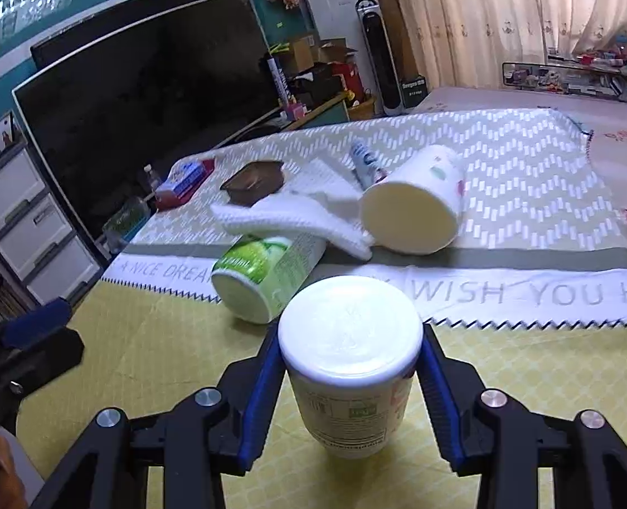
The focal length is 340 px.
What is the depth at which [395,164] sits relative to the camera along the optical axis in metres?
0.379

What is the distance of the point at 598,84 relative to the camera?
4.706 feet

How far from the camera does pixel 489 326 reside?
19.1 cm

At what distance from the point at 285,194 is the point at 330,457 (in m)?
0.195

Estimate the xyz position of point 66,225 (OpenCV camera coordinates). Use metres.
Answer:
(-0.965, -0.106, 1.075)

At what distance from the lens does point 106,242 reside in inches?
53.32

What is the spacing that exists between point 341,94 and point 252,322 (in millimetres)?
2151

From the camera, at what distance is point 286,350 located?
10.2cm

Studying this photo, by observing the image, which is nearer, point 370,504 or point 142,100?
point 370,504

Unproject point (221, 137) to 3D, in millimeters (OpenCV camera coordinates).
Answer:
(-531, -654, 1819)

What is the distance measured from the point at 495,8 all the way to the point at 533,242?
107.98 inches

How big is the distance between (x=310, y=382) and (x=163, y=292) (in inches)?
11.38

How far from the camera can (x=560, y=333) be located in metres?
0.165

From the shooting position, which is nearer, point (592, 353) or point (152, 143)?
point (592, 353)

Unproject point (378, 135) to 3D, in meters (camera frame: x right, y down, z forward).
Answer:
(0.081, -0.154, 0.417)

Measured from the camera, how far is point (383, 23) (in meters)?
1.930

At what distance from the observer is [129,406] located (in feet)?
0.770

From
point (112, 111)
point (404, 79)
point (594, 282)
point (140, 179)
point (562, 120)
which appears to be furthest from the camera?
point (404, 79)

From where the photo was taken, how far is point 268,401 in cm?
8.8

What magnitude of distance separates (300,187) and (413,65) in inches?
107.93

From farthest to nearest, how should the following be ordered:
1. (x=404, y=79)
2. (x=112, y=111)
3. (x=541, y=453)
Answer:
1. (x=404, y=79)
2. (x=112, y=111)
3. (x=541, y=453)

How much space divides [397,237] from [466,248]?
0.183 ft

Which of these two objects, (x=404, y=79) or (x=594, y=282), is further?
(x=404, y=79)
